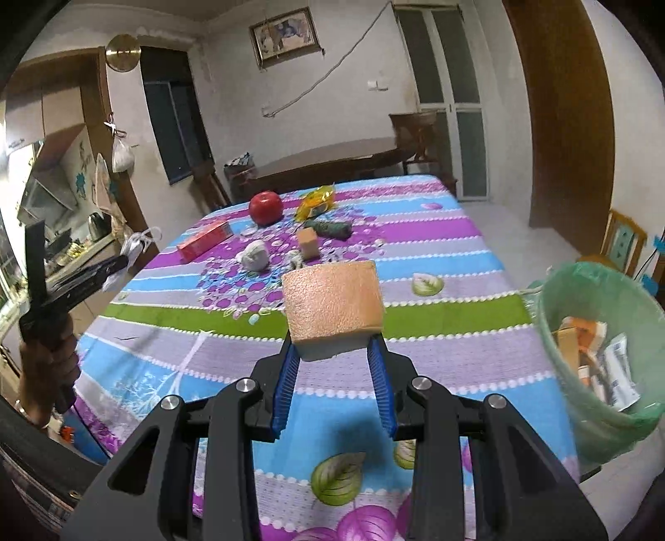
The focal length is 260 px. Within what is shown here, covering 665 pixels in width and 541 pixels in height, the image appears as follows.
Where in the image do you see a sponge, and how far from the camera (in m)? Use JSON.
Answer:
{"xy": [333, 300], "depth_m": 0.114}

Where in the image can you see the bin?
[557, 333]

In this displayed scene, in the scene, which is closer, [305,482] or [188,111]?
[305,482]

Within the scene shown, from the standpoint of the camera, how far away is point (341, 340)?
0.110m

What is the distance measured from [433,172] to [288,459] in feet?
7.443

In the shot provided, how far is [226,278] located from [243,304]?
0.321ft

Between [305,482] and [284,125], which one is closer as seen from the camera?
[305,482]

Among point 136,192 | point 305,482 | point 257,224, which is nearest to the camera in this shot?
point 305,482

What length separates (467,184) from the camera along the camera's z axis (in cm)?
220.3

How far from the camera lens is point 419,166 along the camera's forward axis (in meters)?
2.073

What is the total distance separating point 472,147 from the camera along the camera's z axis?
1969mm

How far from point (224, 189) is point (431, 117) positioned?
2.006 m

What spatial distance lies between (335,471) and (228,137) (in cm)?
284.1

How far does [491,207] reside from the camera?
2.088 m

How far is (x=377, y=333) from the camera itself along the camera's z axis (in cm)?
11.1

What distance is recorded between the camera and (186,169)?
1.820m

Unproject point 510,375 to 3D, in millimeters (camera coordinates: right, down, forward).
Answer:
(144, 82, 160)

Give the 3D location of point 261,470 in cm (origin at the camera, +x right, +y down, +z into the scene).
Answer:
(-5.4, 14.4, 14.3)

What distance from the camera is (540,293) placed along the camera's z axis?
220 mm
